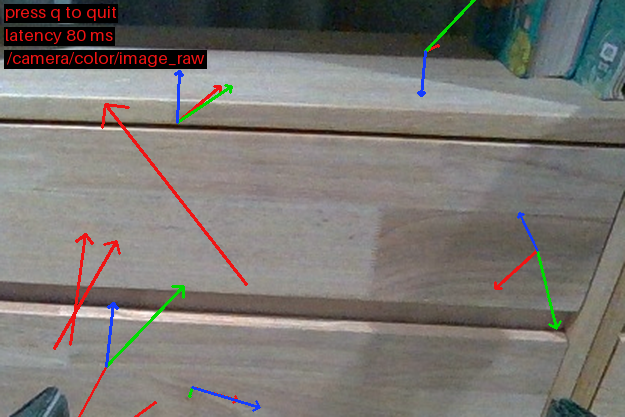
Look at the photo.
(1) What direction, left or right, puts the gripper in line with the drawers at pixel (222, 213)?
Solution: left
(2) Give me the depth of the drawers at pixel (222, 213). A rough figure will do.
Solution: 43 cm
